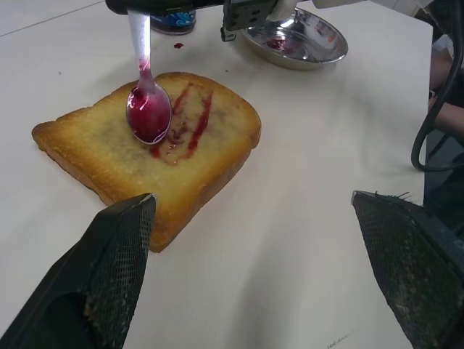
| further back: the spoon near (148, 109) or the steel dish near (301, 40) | the steel dish |
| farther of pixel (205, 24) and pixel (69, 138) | pixel (205, 24) |
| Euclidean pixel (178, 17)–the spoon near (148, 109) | 0.19 m |
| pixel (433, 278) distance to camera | 0.06 m |
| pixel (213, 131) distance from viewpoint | 0.21 m |
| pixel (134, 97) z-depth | 0.17 m |
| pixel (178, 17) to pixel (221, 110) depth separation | 0.09 m |
